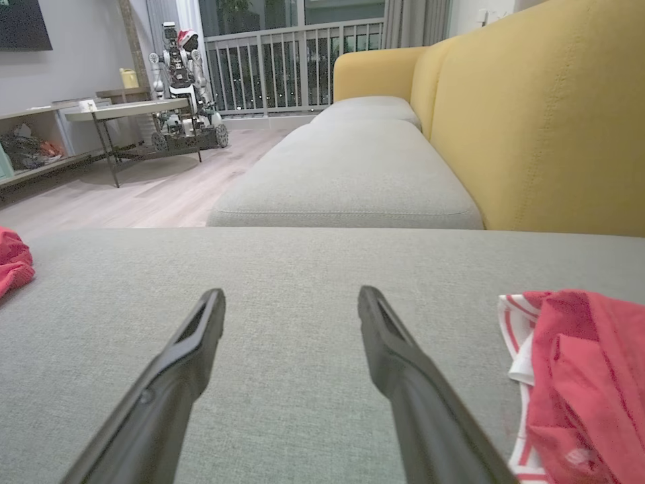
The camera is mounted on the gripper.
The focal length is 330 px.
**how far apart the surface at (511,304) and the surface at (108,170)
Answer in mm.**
3007 mm.

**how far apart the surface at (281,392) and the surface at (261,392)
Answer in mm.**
15 mm.

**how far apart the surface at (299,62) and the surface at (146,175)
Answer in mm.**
2339 mm.

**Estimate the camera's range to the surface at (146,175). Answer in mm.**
2328 mm.

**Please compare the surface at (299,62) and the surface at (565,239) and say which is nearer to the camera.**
The surface at (565,239).

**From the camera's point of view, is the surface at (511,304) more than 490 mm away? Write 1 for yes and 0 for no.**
0

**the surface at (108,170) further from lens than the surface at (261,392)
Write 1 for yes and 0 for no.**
1

